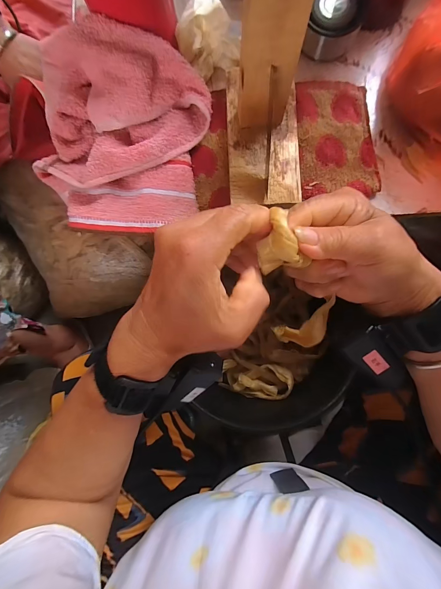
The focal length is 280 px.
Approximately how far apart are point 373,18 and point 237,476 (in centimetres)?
54.5

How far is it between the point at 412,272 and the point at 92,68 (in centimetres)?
33.3

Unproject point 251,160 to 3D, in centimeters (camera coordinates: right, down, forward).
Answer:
(3.1, -13.4, 28.3)

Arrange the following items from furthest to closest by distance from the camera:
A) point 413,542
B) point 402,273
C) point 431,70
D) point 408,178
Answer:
point 408,178 > point 431,70 > point 413,542 > point 402,273

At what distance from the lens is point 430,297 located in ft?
0.69

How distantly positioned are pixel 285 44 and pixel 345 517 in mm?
365

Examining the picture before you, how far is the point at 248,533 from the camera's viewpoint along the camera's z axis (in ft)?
0.72

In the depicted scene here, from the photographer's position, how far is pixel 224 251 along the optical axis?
16.6 centimetres

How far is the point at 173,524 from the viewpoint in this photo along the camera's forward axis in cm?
24.0

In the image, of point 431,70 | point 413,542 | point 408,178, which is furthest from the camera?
point 408,178

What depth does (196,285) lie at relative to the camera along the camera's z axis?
0.17 m

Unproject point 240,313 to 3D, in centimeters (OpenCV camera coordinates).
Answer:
(1.2, 1.1, 17.2)

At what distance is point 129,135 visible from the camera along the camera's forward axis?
28.7cm

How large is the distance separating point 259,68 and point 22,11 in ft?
1.78

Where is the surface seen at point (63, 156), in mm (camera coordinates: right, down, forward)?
(-166, -146, 300)

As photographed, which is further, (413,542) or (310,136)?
(310,136)

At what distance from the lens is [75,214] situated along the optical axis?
304mm

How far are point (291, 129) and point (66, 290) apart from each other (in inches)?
21.71

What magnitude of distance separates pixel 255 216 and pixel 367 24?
0.31 meters

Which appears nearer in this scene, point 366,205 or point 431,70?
point 366,205

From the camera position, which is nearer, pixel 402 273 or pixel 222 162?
pixel 402 273

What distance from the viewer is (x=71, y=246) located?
1.863 ft

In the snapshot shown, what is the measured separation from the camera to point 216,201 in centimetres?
30.2
